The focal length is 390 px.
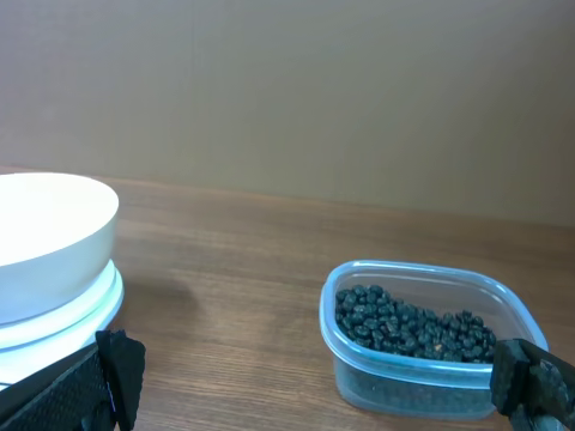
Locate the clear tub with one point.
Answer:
(413, 274)

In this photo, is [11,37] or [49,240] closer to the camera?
[49,240]

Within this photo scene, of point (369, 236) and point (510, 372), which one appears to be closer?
point (510, 372)

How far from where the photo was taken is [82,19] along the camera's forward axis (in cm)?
55.4

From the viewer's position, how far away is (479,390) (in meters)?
0.244

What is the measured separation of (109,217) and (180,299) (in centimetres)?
11.3

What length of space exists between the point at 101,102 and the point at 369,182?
42.8 cm

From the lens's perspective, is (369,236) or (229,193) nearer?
(369,236)

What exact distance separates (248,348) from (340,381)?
0.091 metres

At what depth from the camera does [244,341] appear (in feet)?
1.142

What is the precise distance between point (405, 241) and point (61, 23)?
0.566 meters

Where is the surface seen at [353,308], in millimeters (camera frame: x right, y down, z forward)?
(53, 73, 301)

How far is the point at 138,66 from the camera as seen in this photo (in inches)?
22.59

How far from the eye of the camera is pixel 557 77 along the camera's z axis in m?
0.501

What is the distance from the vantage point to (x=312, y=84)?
0.551 meters

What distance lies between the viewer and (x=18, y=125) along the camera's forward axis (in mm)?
642

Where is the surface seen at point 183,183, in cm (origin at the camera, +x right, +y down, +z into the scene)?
(-16.8, -5.2, 65.0)

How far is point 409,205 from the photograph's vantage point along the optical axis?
24.25 inches
